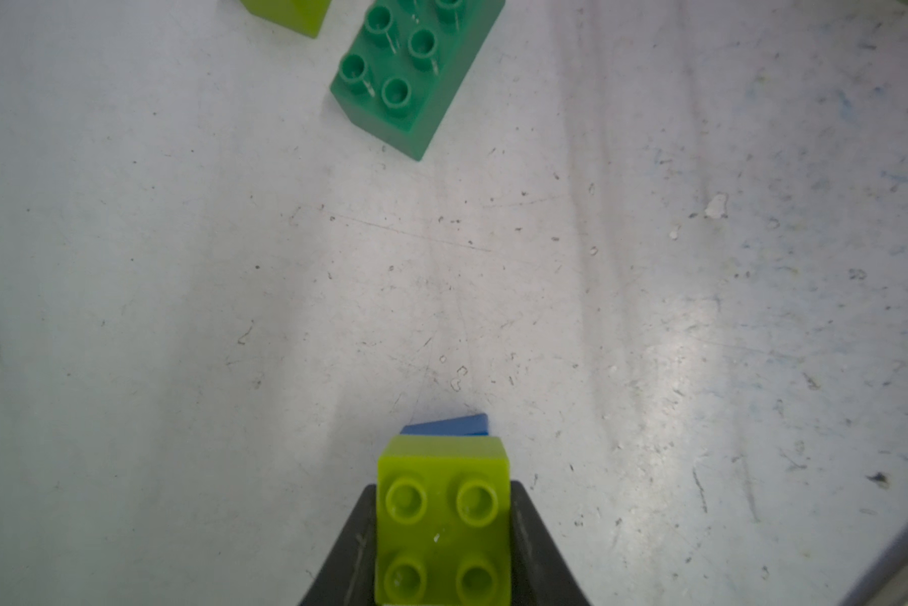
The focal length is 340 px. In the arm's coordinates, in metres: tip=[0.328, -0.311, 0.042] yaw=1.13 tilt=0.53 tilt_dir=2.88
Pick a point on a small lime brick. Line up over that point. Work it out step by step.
Small lime brick: at (443, 524)
Where the gripper would land: (441, 496)
Error right in the picture ≈ 0.003 m
Error up in the picture ≈ 0.005 m (measured parallel to the ground, though from here the point appears below the landing spot)
Picture right, in the arm's axes = (cos(yaw), sin(yaw)) = (cos(1.13), sin(1.13)) = (0.427, 0.904)
Picture up, in the arm's axes = (-sin(yaw), cos(yaw)) = (-0.904, 0.427)
Move = error right × picture right + error up × picture up = 0.003 × (0.427, 0.904) + 0.005 × (-0.904, 0.427) = (-0.003, 0.005) m
Goal = tip + move = (0.328, -0.311) + (-0.003, 0.005) = (0.325, -0.306) m
Length of the move = √((-0.003)² + 0.005²) = 0.006 m
Lined up before moving (within 0.02 m)? 0.006 < 0.02, so yes
